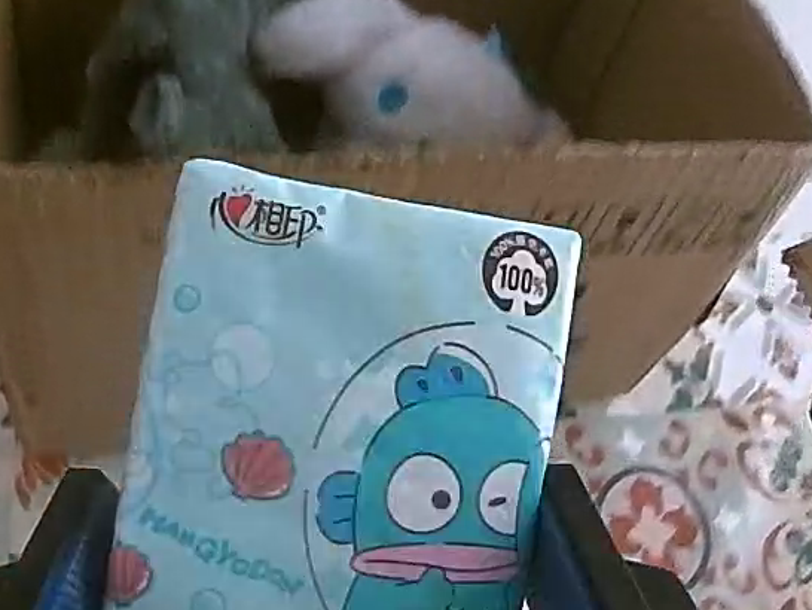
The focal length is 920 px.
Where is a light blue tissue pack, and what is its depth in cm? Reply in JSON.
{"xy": [344, 451], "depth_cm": 10.5}
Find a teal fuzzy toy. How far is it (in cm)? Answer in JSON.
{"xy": [180, 34], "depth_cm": 26.0}
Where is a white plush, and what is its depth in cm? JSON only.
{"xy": [418, 79], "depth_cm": 31.1}
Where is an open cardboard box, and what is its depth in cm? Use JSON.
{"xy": [686, 79], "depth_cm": 29.5}
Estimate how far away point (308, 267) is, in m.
0.107
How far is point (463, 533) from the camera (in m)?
0.105
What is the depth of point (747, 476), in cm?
33.5
